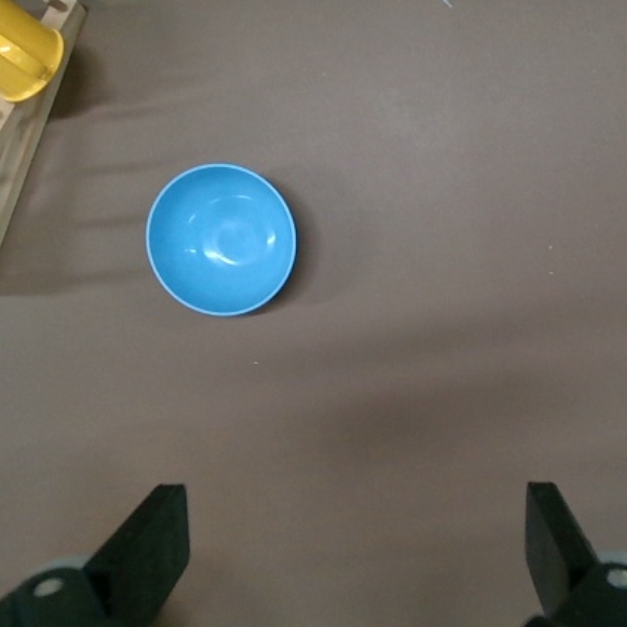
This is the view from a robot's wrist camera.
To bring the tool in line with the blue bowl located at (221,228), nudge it left.
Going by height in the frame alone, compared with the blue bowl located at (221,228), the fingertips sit lower.
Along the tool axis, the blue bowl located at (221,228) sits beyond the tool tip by 0.390 meters.
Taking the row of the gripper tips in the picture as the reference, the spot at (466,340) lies above it.
